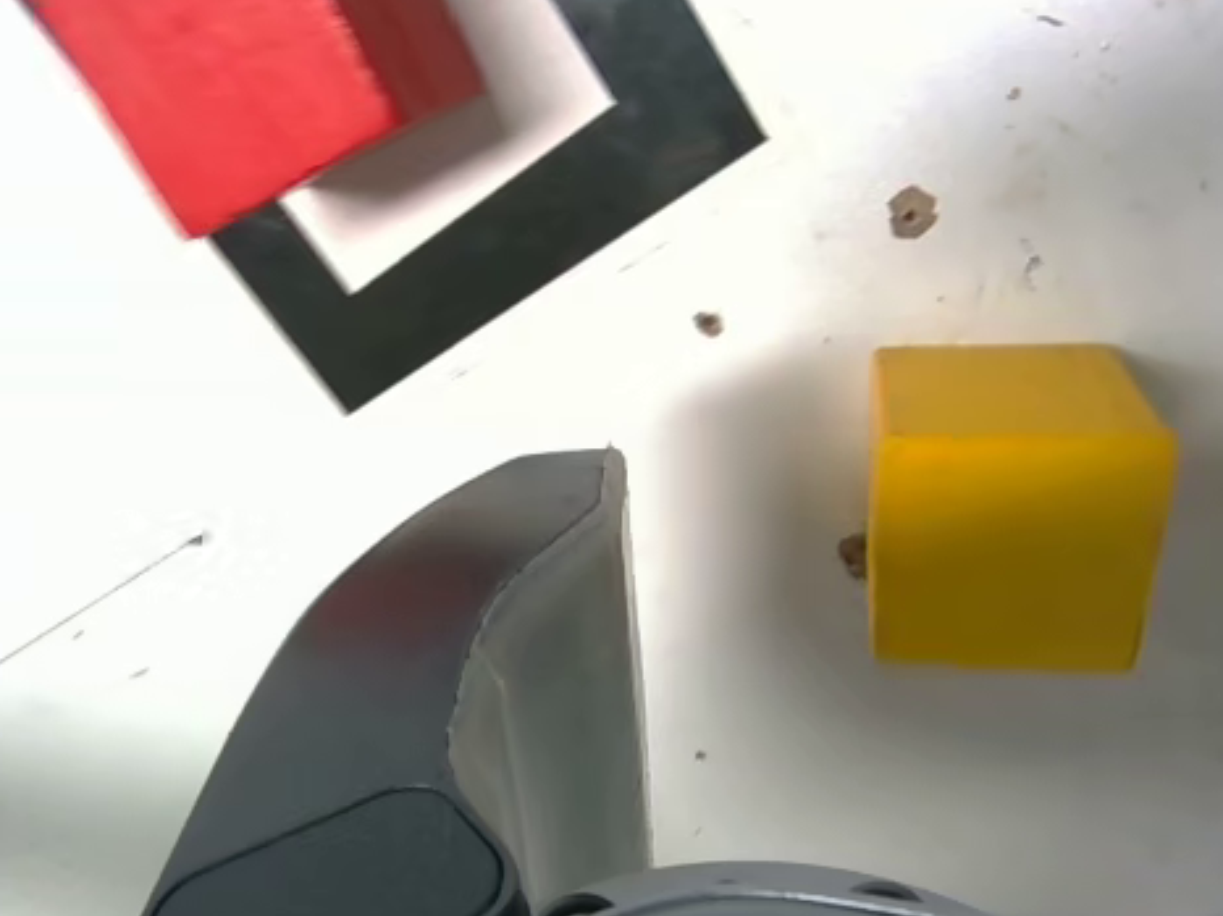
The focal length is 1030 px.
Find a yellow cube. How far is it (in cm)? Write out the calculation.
Pixel: (1022, 460)
Endpoints: (869, 503), (1166, 510)
Span in pixels = sqrt((1166 - 869)^2 + (510 - 503)^2) = 297 px
Real span: about 3.8 cm
Distance from the camera = focal length * real span / span in pixels = 1030 * 3.8 / 297 = 13.2 cm
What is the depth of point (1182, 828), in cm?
22.1
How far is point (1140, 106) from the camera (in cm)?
15.4
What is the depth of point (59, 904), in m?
0.317
